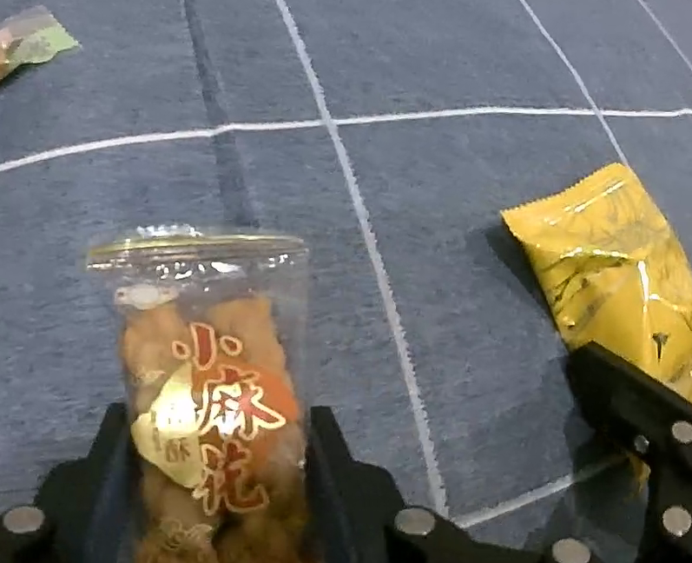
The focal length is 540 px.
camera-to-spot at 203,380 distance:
0.107 metres
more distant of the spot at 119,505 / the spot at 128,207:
the spot at 128,207
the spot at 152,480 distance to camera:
0.097 metres
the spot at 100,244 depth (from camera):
0.133 metres
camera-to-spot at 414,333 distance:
0.146 metres
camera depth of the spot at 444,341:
0.147 metres
